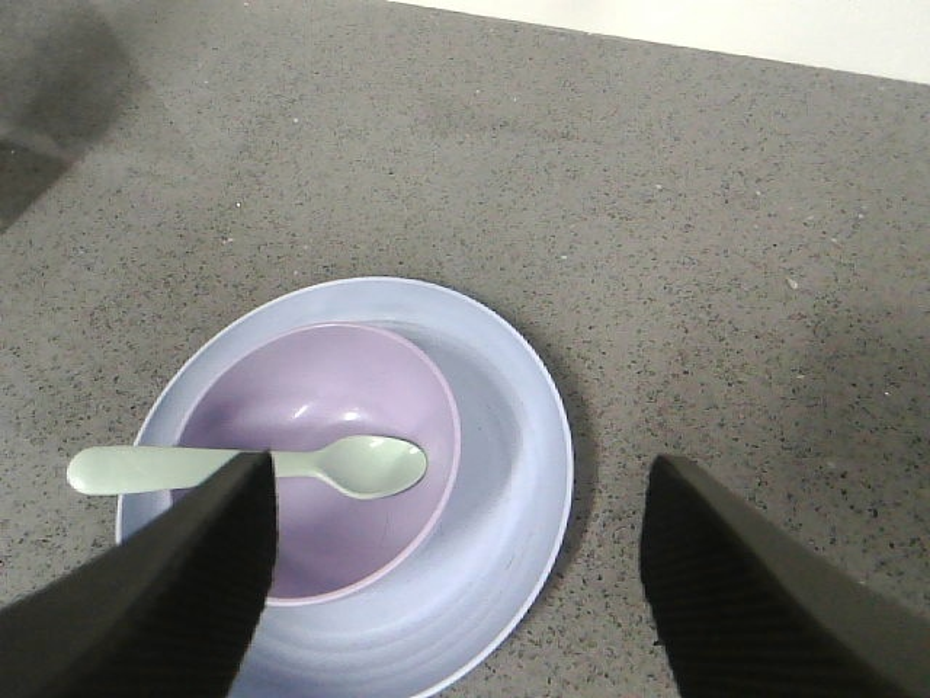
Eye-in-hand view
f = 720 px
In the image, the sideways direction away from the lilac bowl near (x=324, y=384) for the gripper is right.
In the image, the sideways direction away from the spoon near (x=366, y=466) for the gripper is right.
